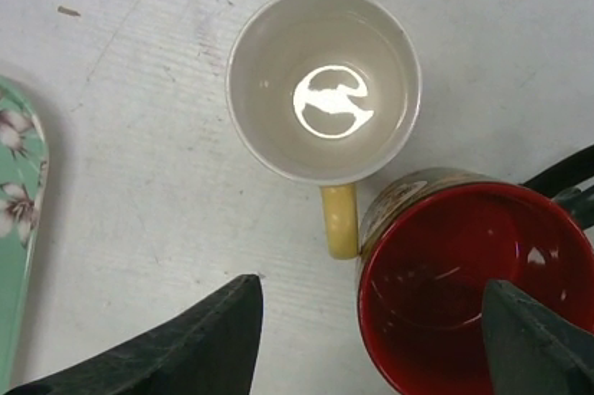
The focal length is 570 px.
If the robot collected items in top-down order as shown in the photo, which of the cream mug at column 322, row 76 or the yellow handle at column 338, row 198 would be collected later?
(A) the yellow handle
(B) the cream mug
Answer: (A) the yellow handle
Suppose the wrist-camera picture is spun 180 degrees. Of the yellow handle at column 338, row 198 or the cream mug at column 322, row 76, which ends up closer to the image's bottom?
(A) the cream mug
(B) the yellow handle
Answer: (A) the cream mug
